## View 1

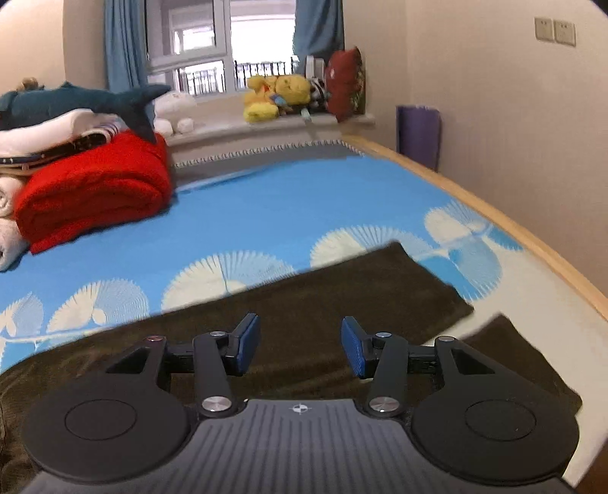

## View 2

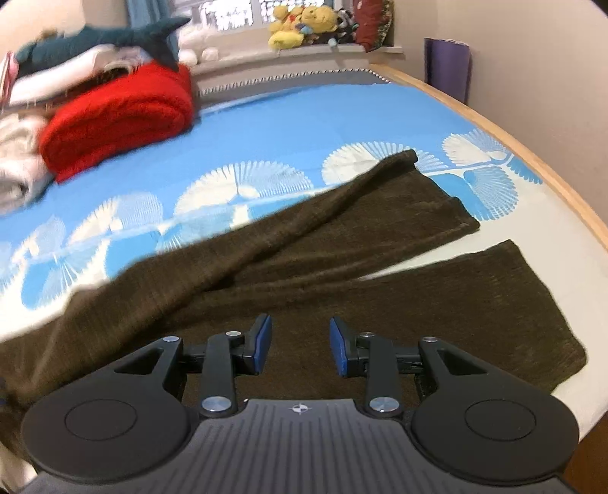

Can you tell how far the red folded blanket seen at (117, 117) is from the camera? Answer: Close to 0.660m.
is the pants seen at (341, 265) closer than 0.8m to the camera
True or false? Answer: true
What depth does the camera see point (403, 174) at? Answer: About 0.509m.
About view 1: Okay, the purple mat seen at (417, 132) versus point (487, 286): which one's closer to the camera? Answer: Closer: point (487, 286)
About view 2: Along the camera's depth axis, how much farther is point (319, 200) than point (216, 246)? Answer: Roughly 0.070m.
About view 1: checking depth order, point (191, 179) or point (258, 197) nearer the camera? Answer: The nearer one is point (258, 197).
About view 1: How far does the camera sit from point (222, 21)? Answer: It's about 1.456m away.
